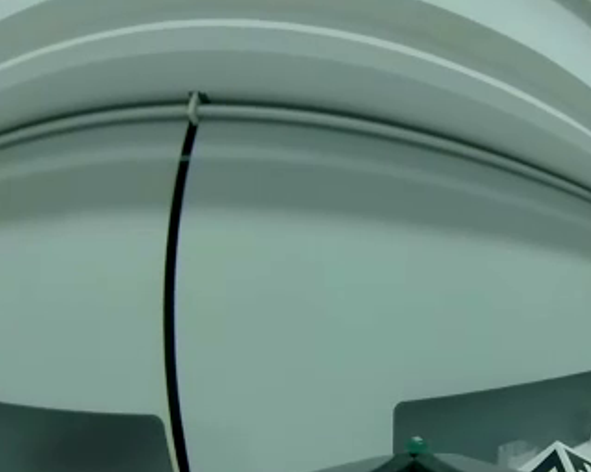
[INFO] the surface at <590, 447> distance from lens (cm): 32.9
[INFO] camera-to-surface at <460, 276> distance (cm): 74.6
[INFO] the surface at <184, 167> or the surface at <265, 298> in front: surface at <265, 298>
[INFO] the surface at <338, 163> distance from lens (cm): 84.3
[INFO] range to the surface at <378, 350> (cm): 69.0
[INFO] the surface at <408, 165> camera depth (cm): 84.6
